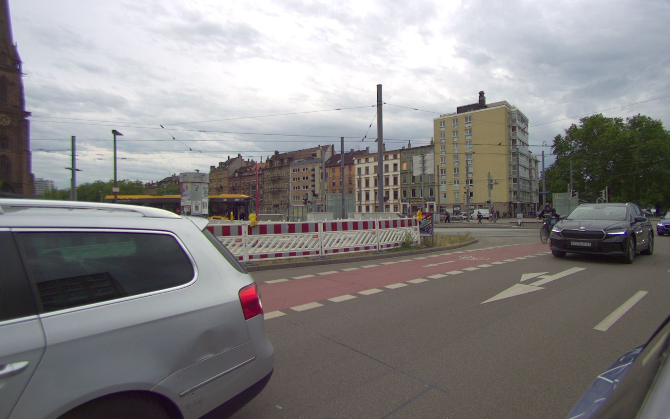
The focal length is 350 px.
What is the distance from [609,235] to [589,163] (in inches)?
2915

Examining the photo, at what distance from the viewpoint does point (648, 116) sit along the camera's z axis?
68.8 meters

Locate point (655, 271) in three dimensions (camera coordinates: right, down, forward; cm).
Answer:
(734, 142, 784)

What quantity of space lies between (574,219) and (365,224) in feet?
19.8

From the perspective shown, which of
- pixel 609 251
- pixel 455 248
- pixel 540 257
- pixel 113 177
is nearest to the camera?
pixel 609 251

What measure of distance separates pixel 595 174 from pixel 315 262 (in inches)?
3035

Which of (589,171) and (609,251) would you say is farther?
(589,171)

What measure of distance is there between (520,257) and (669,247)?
7.62m

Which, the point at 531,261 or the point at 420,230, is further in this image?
the point at 420,230

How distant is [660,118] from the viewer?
68.6m

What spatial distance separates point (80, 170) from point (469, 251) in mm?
28557

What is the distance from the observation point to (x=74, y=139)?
26.0m

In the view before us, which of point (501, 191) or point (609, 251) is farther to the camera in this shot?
point (501, 191)

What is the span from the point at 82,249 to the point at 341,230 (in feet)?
29.8

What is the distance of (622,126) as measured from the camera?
71.1 m

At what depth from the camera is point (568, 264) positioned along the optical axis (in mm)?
8617

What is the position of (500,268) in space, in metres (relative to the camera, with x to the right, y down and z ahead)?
(4.05, 1.44, 8.23)

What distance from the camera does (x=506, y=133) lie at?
71508 millimetres

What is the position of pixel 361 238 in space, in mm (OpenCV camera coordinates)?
(1096, 1123, 12174)

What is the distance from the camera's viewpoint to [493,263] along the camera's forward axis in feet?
29.7

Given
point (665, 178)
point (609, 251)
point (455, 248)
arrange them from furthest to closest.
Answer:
point (665, 178), point (455, 248), point (609, 251)

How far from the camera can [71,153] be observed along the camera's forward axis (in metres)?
25.8

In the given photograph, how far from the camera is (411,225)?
1207cm
